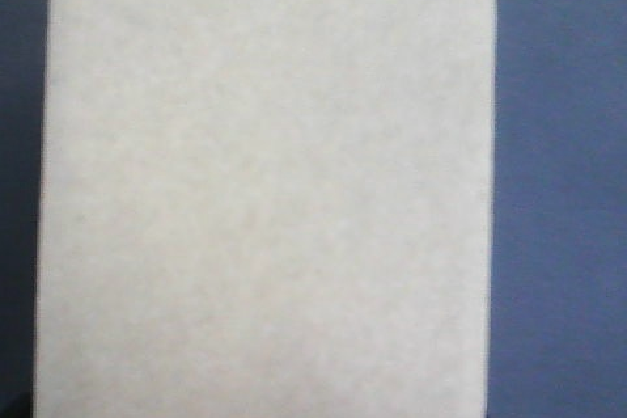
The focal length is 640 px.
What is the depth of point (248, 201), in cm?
7.7
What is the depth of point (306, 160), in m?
0.078
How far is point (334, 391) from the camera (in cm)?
7.5
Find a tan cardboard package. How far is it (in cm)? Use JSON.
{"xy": [263, 305], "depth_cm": 7.6}
